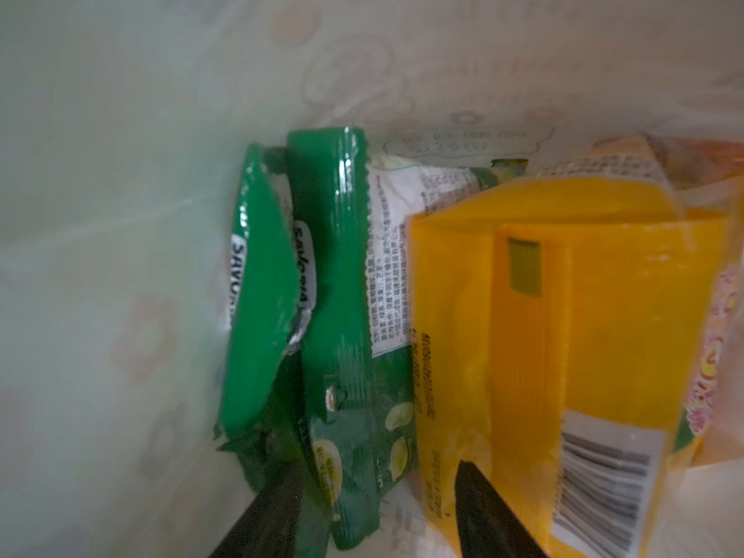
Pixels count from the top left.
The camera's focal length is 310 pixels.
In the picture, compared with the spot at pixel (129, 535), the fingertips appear higher.
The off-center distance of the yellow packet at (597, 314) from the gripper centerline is 5.3 centimetres to the right.
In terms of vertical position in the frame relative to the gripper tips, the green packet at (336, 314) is further up.
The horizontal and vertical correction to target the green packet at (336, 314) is 1.1 centimetres to the left and 4.1 centimetres up.
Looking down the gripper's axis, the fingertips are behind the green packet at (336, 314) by 2.1 centimetres.
